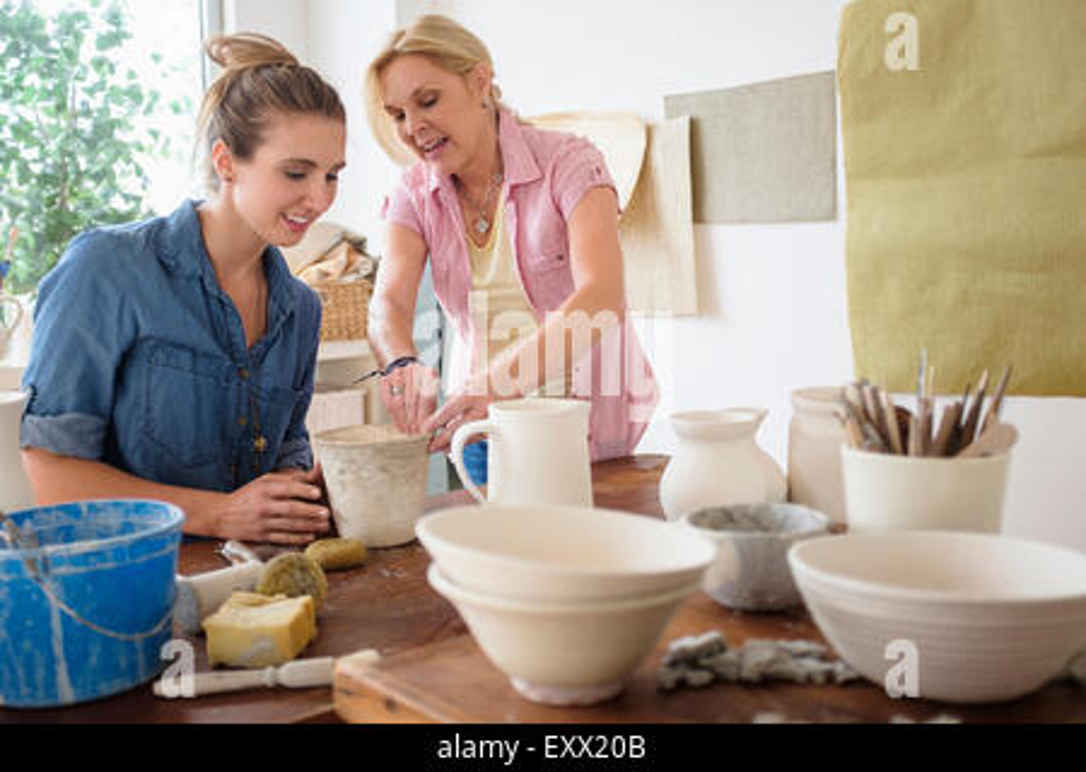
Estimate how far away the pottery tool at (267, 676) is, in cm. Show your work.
Edge pixels: (153, 688), (378, 659)
Physical span parallel to the image plane ≈ 18.4 cm
Span in pixels = √((378 - 153)² + (688 - 659)²) = 227 px
Focal length ≈ 990 px
Distance = focal length × physical span / span in pixels = 990 × 18.4 / 227 = 80.2 cm
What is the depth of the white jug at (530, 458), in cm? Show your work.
Edge pixels: (449, 452), (590, 451)
Physical span parallel to the image plane ≈ 15.8 cm
Span in pixels = √((590 - 449)² + (452 - 451)²) = 141 px
Distance = focal length × physical span / span in pixels = 990 × 15.8 / 141 = 110.9 cm
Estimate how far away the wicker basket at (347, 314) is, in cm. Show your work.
Edge pixels: (343, 281), (343, 341)
Physical span parallel to the image plane ≈ 18.8 cm
Span in pixels = 341 - 281 = 60 px
Distance = focal length × physical span / span in pixels = 990 × 18.8 / 60 = 310.2 cm
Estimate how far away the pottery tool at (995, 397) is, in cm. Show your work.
Edge pixels: (1006, 367), (986, 431)
Physical span parallel to the image plane ≈ 6.0 cm
Span in pixels = √((1006 - 986)² + (431 - 367)²) = 67 px
Distance = focal length × physical span / span in pixels = 990 × 6.0 / 67 = 88.7 cm
